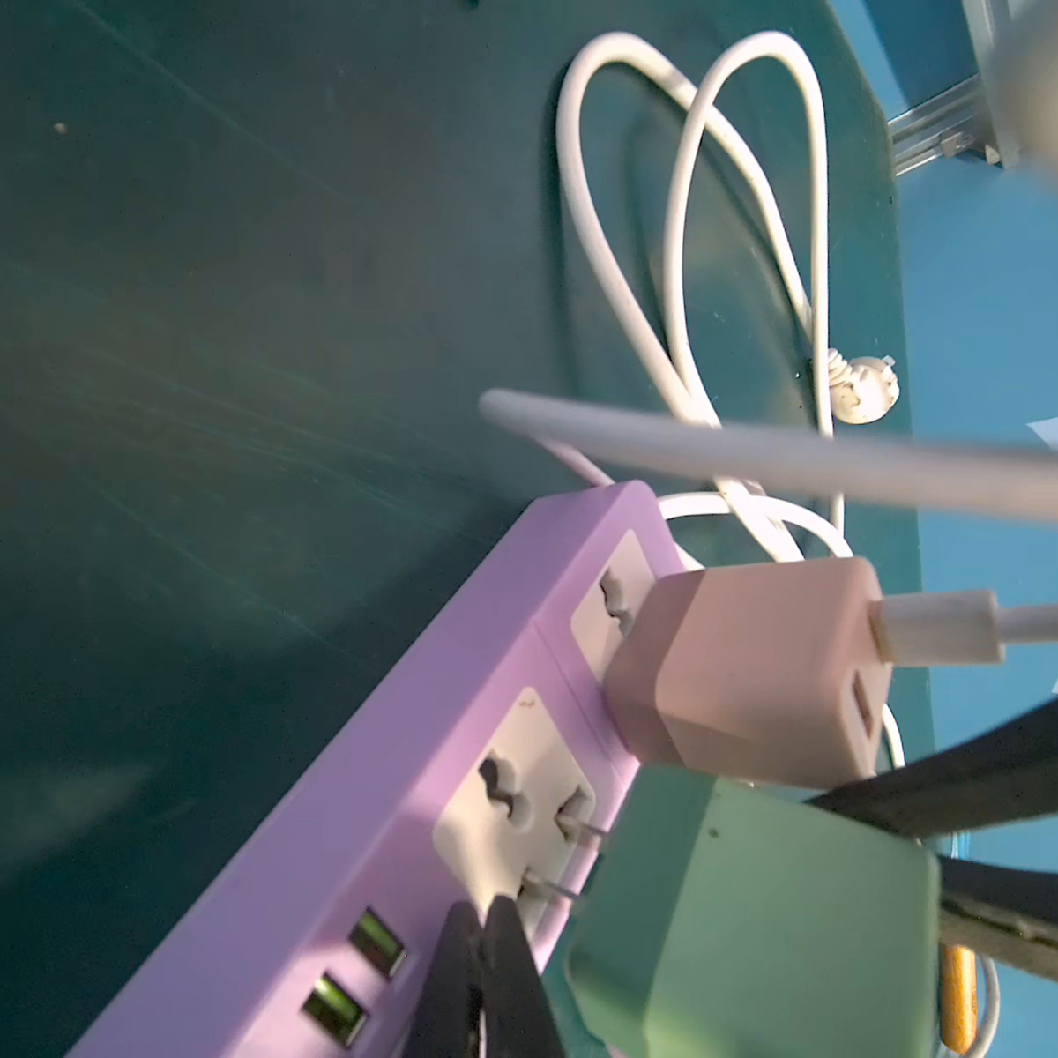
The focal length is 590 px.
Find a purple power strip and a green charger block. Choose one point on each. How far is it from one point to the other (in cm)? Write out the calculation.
Purple power strip: at (343, 853), depth ≈ 9.2 cm
Green charger block: at (754, 916), depth ≈ 8.7 cm
Gap in the image plane ≈ 6.2 cm
Depth gap = 9.2 - 8.7 = 0.5 cm
Straight-line distance = sqrt(gap in the image plane^2 + depth gap^2) = sqrt(6.2^2 + 0.5^2) = 6.2 cm
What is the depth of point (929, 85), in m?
0.47
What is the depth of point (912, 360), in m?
0.51
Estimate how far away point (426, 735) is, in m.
0.10
